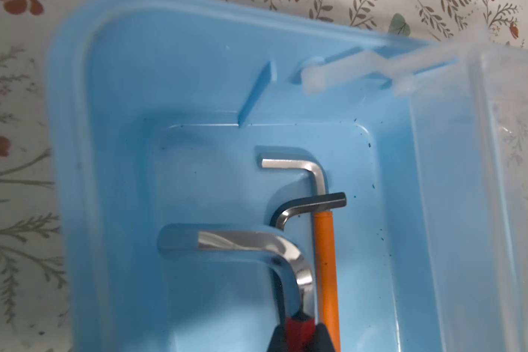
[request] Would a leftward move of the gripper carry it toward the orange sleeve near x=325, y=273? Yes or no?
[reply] No
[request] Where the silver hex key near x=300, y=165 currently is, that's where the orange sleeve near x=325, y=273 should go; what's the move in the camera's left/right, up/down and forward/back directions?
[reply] 1.5 cm to the left; 5.9 cm up; 0.1 cm back
